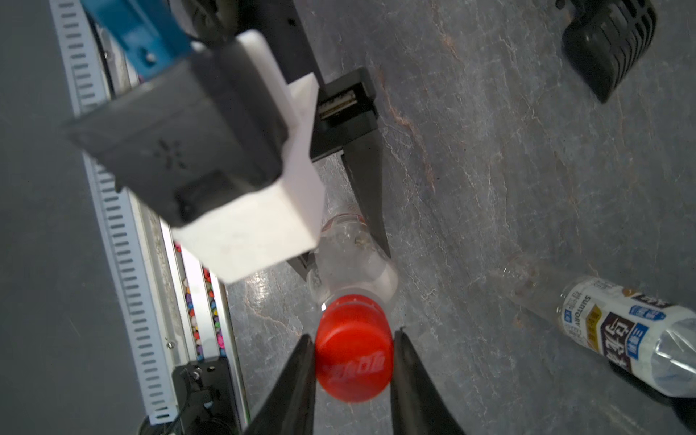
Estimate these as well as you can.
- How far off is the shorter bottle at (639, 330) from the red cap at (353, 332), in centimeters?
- 24.6 centimeters.
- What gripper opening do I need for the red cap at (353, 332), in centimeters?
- 2.7 centimeters.
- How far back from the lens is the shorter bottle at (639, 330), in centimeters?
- 18.6 centimeters.
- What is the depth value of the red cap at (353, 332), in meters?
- 0.085 meters.
